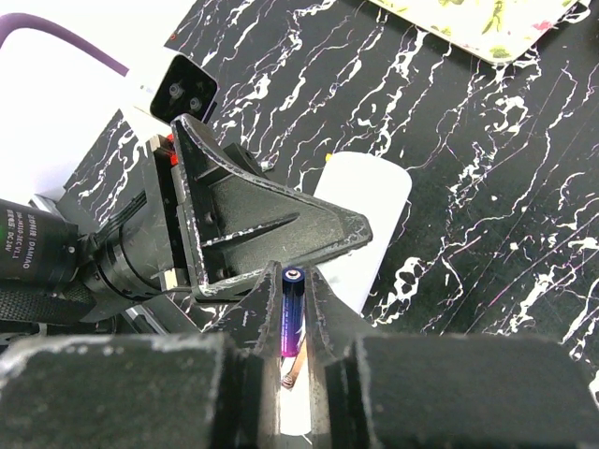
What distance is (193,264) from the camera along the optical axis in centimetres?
17.4

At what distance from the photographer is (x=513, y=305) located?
0.31 m

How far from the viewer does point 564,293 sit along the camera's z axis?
30.2 cm

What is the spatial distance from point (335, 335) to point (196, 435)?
0.06 metres

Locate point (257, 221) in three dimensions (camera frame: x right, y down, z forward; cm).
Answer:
(-2.3, -0.4, 18.3)

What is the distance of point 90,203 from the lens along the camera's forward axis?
1.841 ft

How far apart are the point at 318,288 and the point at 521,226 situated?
28.6 centimetres

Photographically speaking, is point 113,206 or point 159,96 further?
point 113,206

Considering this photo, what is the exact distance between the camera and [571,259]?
1.006 feet

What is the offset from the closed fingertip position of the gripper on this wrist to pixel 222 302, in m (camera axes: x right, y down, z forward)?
(-0.042, 0.021, 0.051)

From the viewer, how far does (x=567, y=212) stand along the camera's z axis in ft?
1.04

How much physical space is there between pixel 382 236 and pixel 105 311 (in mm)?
182

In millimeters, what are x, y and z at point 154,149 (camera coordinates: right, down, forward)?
(-80, -43, 197)

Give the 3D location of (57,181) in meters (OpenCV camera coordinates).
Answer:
(-0.425, -0.081, 0.627)

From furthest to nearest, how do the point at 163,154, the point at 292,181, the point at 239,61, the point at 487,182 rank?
the point at 239,61 → the point at 292,181 → the point at 487,182 → the point at 163,154

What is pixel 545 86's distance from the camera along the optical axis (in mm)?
356

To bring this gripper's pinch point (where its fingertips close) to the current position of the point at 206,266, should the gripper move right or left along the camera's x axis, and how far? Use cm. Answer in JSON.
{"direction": "left", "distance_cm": 4.4}

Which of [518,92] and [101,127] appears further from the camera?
[101,127]

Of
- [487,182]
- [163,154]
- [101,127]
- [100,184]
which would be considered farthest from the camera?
[101,127]

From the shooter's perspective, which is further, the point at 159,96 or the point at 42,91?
the point at 42,91

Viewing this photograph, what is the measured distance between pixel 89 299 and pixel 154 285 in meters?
0.04

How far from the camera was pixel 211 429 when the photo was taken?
29 millimetres

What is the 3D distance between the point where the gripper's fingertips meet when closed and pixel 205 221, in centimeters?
6.3

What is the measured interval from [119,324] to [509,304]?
43.8cm

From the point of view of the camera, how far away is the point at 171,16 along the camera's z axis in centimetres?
61.5

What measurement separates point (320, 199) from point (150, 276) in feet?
0.36

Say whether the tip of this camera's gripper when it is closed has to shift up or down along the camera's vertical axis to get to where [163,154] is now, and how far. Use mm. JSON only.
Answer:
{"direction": "up", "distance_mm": 60}
